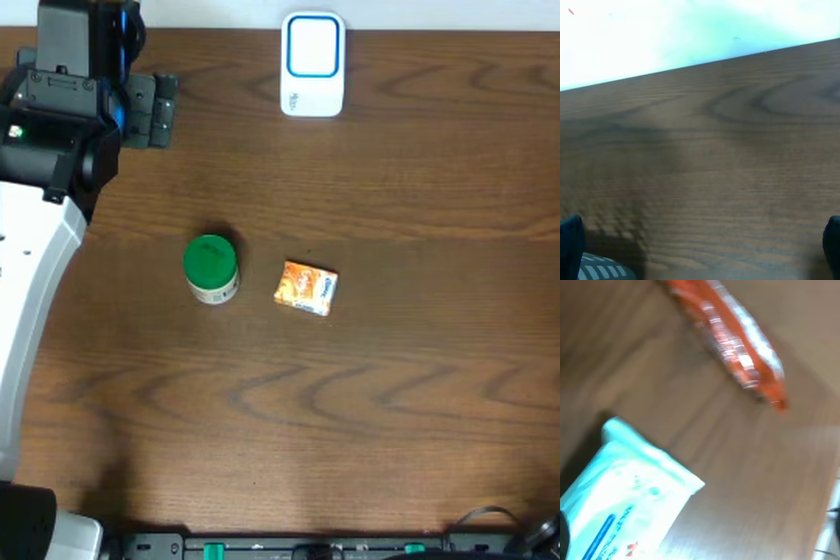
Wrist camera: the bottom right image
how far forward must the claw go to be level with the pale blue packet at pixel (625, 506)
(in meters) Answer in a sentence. Counting only the direction the gripper points, the pale blue packet at pixel (625, 506) is ahead of the jaw tips by 0.081 m.
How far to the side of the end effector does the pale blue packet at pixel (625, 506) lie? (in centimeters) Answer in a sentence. Measured sideways from the fingers, the position of the pale blue packet at pixel (625, 506) is 5.1 cm left.
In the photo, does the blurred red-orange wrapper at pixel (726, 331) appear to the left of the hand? No.
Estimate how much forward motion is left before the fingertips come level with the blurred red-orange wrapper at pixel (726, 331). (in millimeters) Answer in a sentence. The forward distance from the fingertips along the gripper's axis to the blurred red-orange wrapper at pixel (726, 331) is 192 mm.
